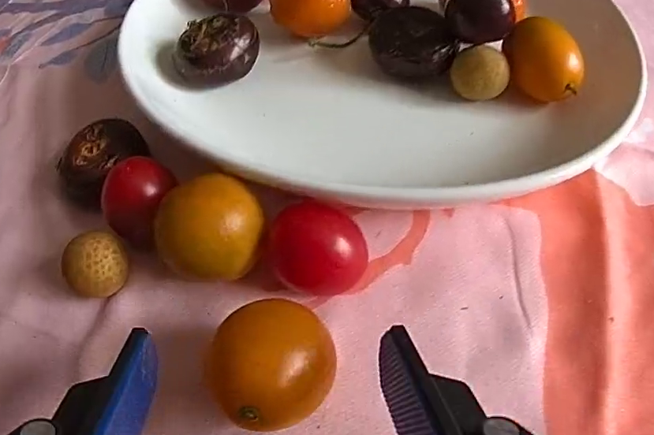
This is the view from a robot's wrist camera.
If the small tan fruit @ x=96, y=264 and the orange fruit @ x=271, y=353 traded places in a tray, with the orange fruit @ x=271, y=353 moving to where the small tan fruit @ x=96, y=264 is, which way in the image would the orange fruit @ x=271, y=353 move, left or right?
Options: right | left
left
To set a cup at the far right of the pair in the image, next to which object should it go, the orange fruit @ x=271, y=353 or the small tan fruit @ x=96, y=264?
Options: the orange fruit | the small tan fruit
the orange fruit
